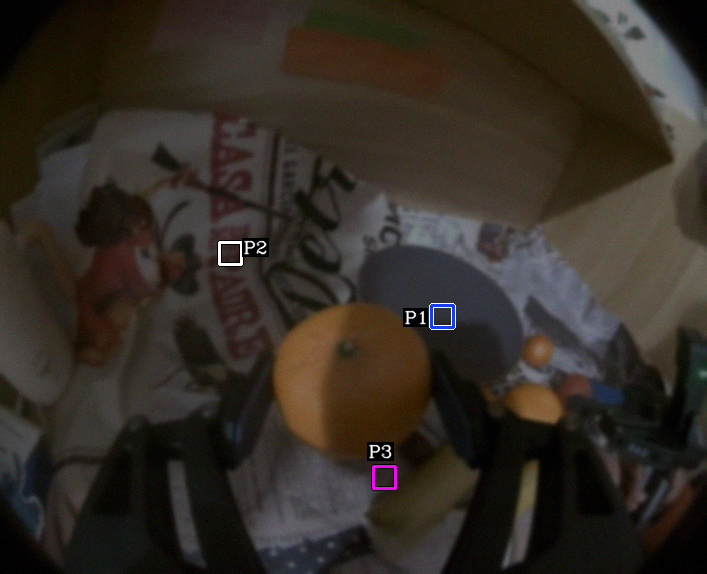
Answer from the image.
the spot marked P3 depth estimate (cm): 14.5
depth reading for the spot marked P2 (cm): 23.1
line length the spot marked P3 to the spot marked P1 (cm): 17.6
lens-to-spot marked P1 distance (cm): 27.5
